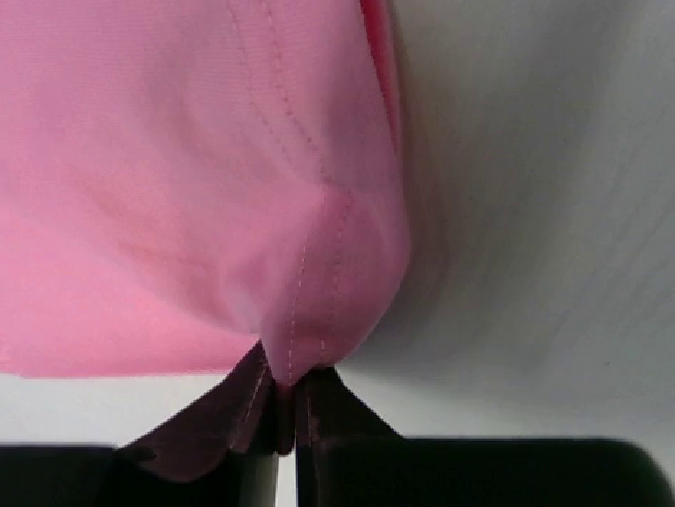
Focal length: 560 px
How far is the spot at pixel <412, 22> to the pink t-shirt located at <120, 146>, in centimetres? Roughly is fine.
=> 7 centimetres.
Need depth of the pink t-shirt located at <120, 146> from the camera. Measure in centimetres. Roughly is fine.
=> 12 centimetres.
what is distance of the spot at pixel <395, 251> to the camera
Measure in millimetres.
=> 108 millimetres.
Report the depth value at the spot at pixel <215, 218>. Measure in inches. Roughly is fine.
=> 5 inches.
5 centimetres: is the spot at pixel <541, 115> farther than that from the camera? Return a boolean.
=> True
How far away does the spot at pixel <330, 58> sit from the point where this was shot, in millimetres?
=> 90 millimetres.
